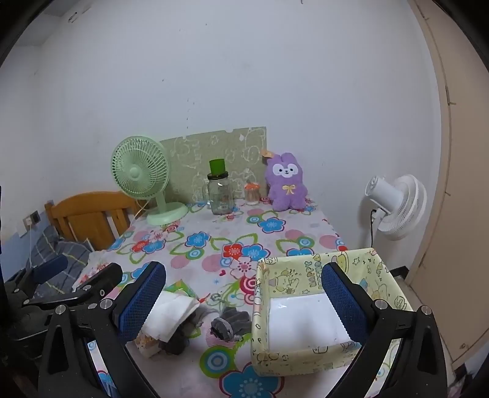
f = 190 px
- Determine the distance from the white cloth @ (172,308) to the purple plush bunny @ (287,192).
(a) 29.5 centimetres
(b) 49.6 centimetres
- b
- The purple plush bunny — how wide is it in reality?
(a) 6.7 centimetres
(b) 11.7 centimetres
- b
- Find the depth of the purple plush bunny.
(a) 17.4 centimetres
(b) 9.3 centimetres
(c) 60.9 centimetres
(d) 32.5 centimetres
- c
